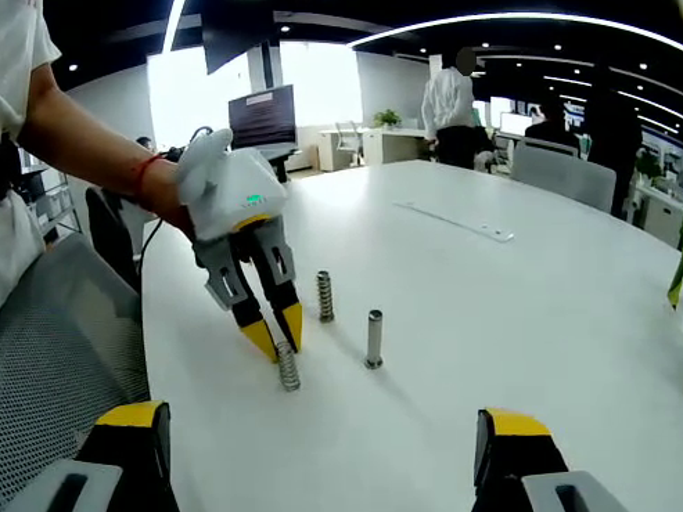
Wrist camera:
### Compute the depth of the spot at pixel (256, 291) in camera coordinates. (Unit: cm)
Maybe 37.7 cm.

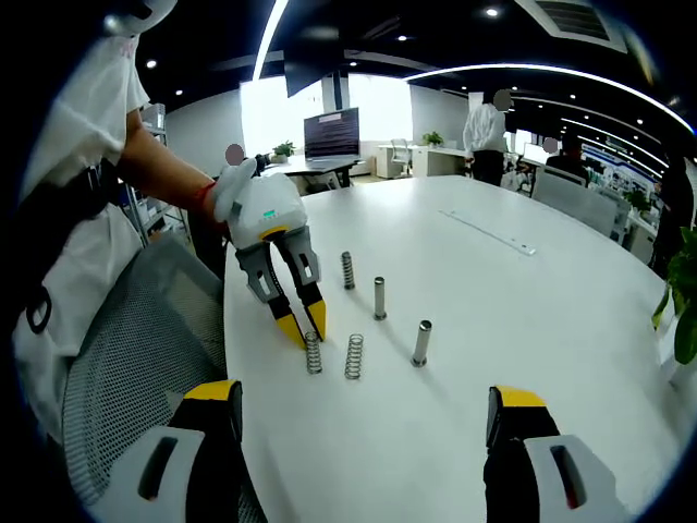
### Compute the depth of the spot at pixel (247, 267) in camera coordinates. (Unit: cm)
Maybe 22.2 cm.

